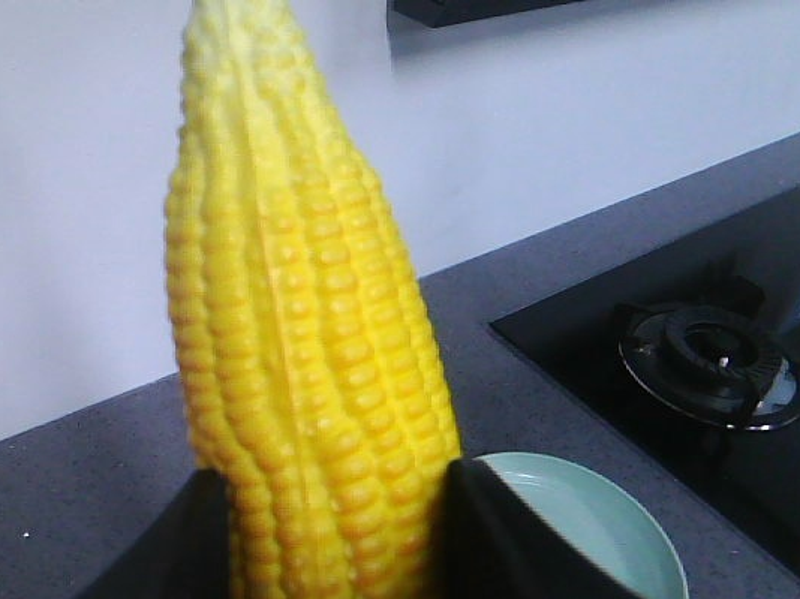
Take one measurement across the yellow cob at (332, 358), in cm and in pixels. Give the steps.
Real size ≈ 4.0 cm
Edge pixels: (183, 381), (434, 343)
Size in pixels = √((434 − 183)² + (381 − 343)²) = 254 px
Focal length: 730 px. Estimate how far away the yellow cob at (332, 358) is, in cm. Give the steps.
Depth = focal length × real size / size in pixels = 730 × 4.0 / 254 = 11.5 cm
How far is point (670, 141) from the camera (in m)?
0.93
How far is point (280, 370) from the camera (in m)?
0.10
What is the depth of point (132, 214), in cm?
55.8
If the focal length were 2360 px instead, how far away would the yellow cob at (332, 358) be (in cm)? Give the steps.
Depth = focal length × real size / size in pixels = 2360 × 4.0 / 254 = 37.2 cm
